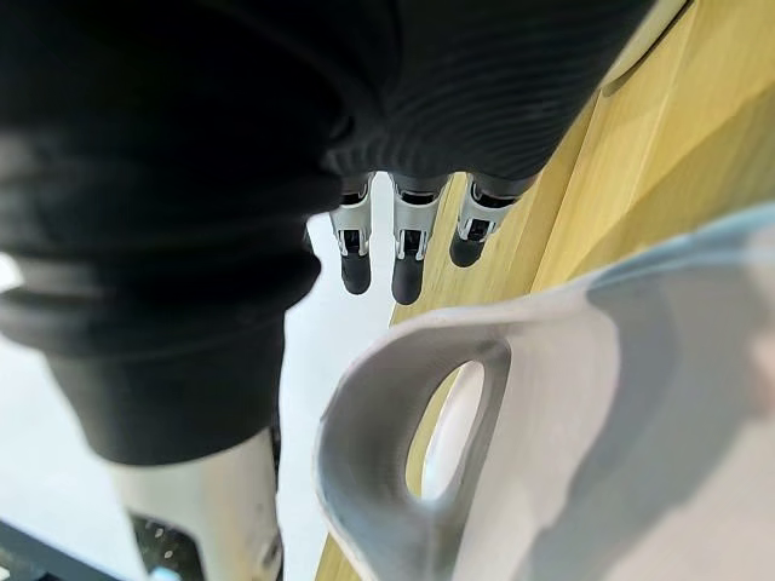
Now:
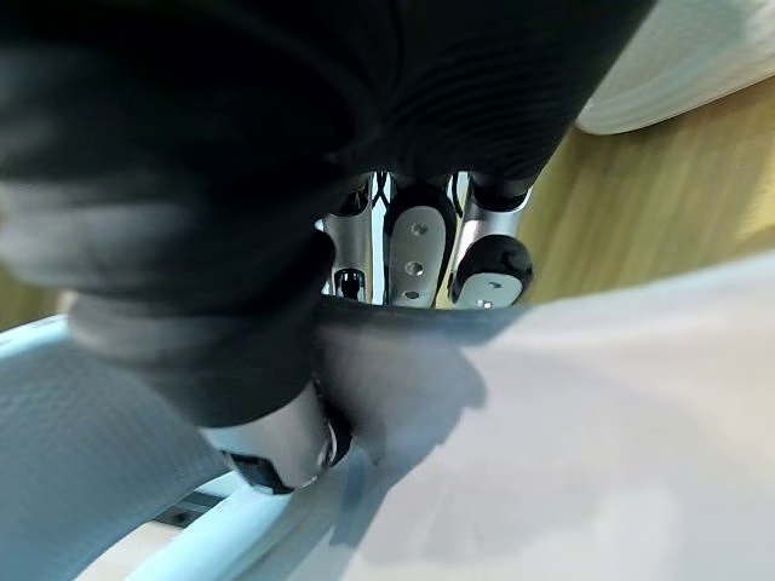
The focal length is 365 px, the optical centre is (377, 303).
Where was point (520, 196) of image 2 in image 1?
on the gripper
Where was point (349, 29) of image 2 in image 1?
on the gripper
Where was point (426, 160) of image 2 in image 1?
on the gripper
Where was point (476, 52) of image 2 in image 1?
on the gripper
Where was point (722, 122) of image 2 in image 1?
out of view
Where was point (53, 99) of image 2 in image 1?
on the gripper
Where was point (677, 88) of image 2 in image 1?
out of view
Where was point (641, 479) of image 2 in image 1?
out of view
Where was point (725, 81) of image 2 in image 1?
out of view
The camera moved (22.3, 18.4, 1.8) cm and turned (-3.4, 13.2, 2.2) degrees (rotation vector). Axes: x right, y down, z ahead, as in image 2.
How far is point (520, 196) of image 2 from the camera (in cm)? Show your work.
In image 1: it moves with the camera, so can't triangulate
Estimated depth ≈ 9.8 cm
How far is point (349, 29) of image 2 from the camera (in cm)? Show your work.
In image 1: it moves with the camera, so can't triangulate
Estimated depth ≈ 4.0 cm
